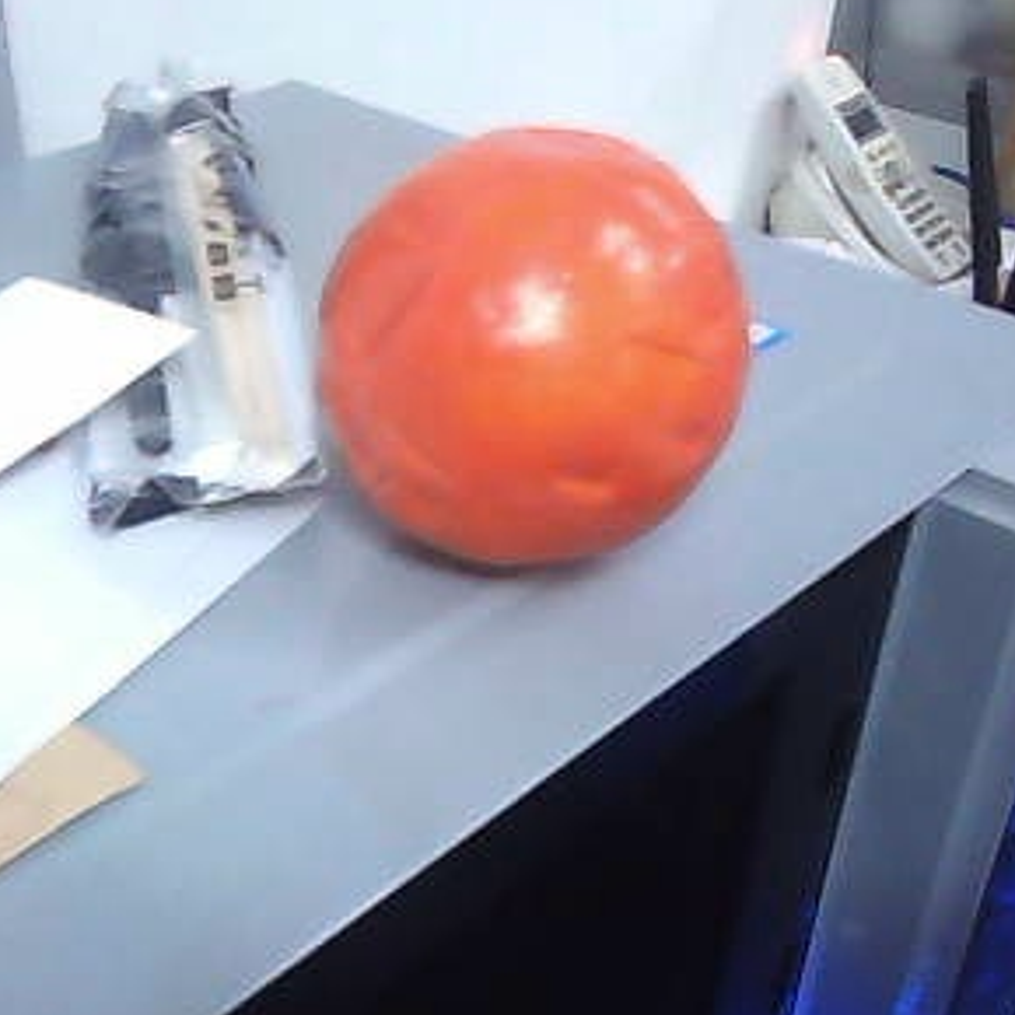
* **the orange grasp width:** 2.9 inches.
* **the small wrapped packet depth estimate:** 14.3 inches.
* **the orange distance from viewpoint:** 9.9 inches.
